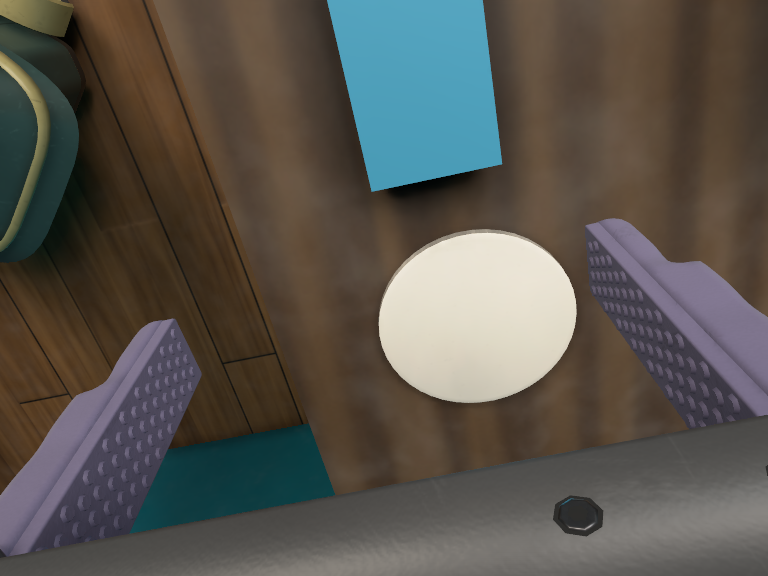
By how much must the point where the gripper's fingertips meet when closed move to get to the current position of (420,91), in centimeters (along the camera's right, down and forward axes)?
(1.6, -8.7, 8.5)

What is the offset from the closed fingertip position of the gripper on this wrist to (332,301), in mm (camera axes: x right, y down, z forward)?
(-28, 3, 159)

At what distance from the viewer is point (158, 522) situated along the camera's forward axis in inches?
48.16

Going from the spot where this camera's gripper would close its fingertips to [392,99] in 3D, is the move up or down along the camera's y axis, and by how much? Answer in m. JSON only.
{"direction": "up", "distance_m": 0.084}

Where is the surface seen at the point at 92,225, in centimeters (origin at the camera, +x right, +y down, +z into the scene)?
(-60.0, -12.9, 115.8)

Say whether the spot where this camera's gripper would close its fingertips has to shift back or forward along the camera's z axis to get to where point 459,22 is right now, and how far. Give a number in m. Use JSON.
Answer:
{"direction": "forward", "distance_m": 0.073}

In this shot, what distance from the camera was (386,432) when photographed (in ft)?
1.168

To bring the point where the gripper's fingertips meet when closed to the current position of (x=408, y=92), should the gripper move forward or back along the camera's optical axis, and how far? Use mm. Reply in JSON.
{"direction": "forward", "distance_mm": 85}

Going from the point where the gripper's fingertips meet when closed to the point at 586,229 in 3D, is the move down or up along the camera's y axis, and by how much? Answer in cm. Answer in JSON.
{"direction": "up", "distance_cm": 1.9}

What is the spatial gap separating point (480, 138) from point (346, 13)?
0.076m

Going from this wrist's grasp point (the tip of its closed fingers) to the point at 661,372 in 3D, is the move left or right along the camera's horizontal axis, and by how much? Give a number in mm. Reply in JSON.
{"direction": "right", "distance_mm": 55}

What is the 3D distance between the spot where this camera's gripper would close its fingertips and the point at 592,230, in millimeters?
57

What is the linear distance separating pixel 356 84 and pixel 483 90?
5.4cm

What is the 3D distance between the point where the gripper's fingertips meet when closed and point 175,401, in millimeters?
59

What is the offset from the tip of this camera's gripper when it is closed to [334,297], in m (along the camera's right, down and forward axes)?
(-0.027, 0.001, 0.158)

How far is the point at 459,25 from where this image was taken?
226 millimetres

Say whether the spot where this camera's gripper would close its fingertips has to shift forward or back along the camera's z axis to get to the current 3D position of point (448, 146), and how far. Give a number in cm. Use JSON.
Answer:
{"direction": "forward", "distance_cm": 9.6}

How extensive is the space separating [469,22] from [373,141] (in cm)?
6.1

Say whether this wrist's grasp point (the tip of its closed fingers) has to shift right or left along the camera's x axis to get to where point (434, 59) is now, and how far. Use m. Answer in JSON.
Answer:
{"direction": "right", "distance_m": 0.022}

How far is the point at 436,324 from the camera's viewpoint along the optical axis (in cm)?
31.3
